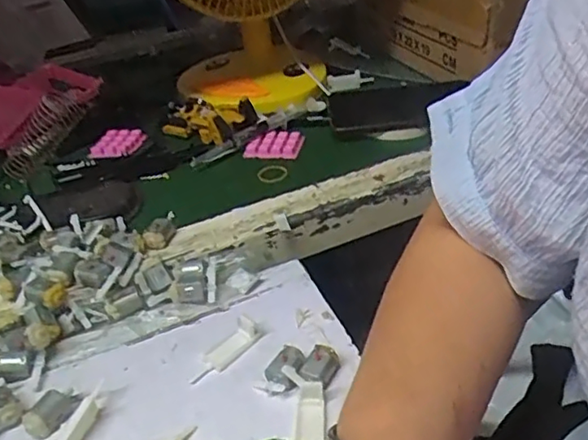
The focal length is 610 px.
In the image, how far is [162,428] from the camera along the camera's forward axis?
1.281 feet

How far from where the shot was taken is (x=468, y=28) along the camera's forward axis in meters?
0.77

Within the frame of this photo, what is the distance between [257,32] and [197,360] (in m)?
0.49

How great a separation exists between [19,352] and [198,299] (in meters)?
0.13

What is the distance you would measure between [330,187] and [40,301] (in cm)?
26.8

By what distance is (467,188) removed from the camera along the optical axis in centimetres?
33.4

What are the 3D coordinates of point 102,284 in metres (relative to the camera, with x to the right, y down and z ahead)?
(-0.153, 0.051, 0.489)

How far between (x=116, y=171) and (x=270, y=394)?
0.36m

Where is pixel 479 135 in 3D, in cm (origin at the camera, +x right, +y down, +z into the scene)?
(10.0, -4.5, 32.3)

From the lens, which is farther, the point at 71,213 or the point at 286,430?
the point at 71,213

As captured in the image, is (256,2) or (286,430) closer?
(286,430)

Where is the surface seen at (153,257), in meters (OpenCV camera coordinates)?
(-0.116, 0.031, 0.506)

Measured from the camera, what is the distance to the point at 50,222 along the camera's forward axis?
1.868ft

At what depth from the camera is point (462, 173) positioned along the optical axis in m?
0.34

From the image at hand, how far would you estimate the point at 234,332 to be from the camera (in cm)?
44.9

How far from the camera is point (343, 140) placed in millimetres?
666

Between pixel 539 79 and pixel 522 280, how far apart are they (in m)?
0.11

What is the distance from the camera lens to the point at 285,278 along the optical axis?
49.6 cm

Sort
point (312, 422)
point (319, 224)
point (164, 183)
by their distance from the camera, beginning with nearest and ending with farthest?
point (312, 422) < point (319, 224) < point (164, 183)

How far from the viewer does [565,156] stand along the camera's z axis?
0.28 metres

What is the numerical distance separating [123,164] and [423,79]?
383 millimetres

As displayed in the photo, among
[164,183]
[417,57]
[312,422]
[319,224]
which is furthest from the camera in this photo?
[417,57]

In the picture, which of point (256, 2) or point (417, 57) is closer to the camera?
point (256, 2)
